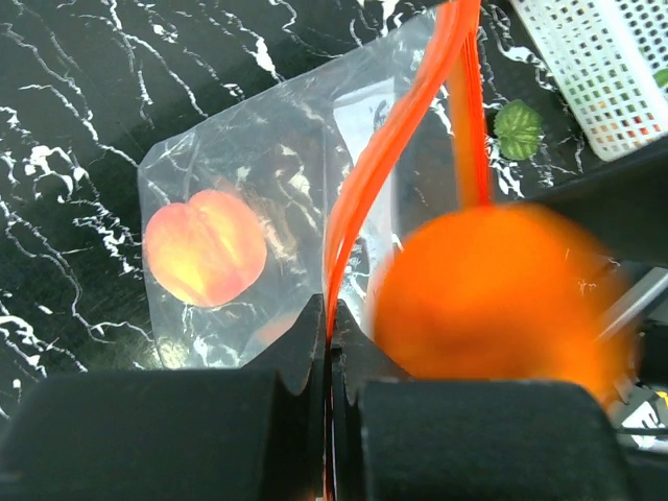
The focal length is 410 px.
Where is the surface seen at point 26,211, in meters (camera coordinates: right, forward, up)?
(-0.236, 0.307, 0.033)

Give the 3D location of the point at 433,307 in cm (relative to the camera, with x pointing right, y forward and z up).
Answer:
(2.8, 11.8, -1.5)

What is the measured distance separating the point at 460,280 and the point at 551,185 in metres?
0.333

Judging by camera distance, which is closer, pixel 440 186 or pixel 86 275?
pixel 86 275

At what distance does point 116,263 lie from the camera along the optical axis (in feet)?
1.050

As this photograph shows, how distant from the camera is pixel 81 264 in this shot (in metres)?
0.315

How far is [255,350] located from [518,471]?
1.077 feet

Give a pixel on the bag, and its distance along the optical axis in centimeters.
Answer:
(241, 157), 33.7 centimeters

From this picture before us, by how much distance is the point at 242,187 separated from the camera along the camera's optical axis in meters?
0.336

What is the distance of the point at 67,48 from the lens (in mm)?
311

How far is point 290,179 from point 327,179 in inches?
1.23

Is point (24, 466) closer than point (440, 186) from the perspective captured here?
Yes

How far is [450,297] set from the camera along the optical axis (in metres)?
0.117

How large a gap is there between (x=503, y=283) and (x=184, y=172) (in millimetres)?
281

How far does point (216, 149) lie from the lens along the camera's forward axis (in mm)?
333

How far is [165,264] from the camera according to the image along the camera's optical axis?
0.325 metres

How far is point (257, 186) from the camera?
339 mm
